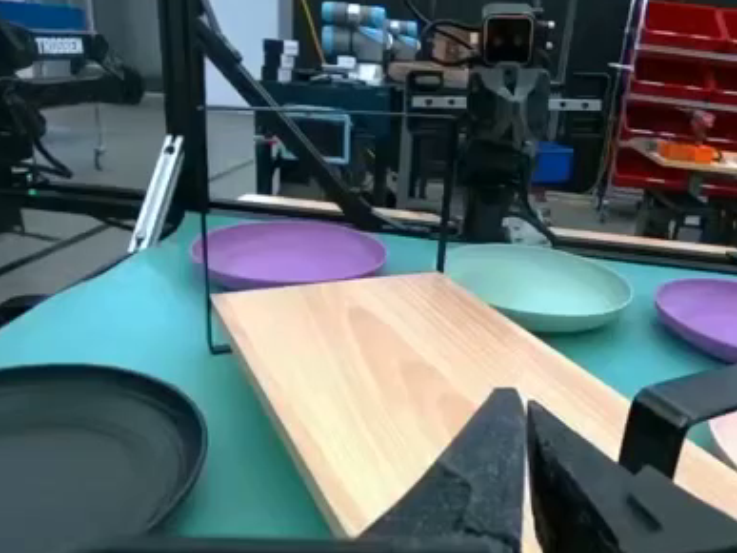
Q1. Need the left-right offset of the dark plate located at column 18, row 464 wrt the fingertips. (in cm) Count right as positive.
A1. -24.1

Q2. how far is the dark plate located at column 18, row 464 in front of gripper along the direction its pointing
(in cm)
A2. 17.4

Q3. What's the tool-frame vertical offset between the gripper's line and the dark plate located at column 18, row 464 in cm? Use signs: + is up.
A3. -13.6

